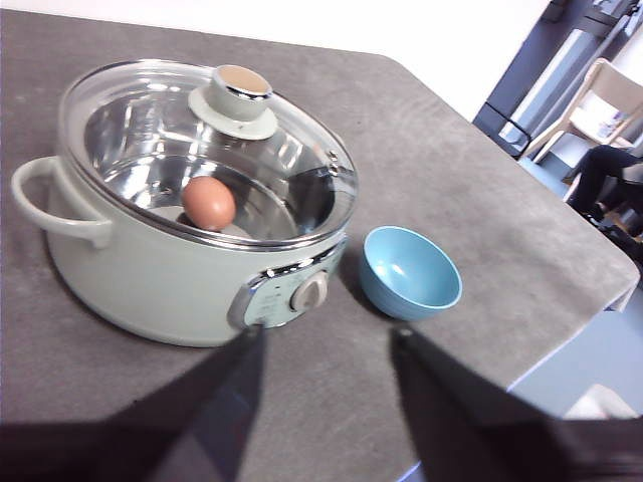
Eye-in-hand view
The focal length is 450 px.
Aligning the TCP with the reddish-brown egg at (209, 202) requires a shift to the left.
The forward offset of the reddish-brown egg at (209, 202) from the gripper's fingertips along the gripper's axis is 263 millimetres.
